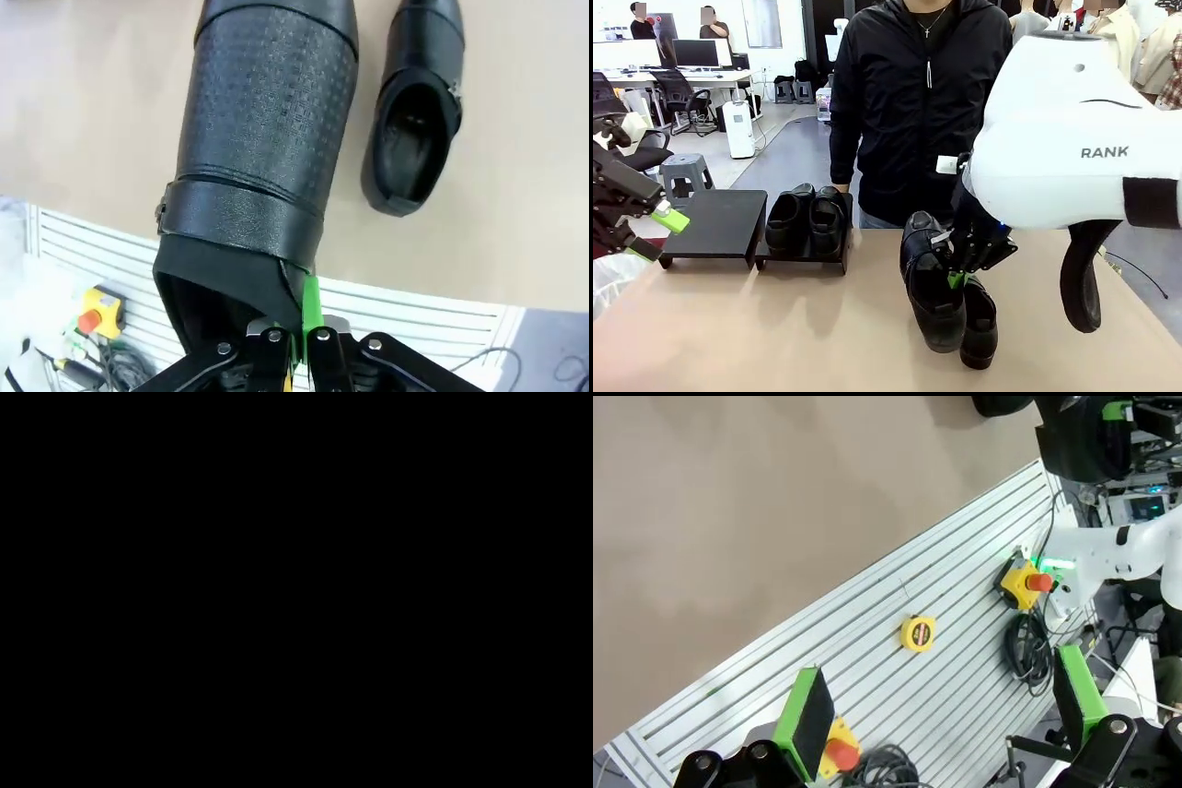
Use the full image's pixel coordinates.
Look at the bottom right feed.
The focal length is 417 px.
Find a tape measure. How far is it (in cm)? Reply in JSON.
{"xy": [916, 631], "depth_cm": 68.9}
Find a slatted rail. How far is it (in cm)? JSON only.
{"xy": [909, 669], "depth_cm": 70.3}
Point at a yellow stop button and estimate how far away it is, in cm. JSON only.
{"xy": [1022, 582], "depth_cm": 80.7}
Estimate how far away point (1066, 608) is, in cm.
94.8
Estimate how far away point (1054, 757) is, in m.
0.607
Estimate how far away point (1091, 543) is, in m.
0.856
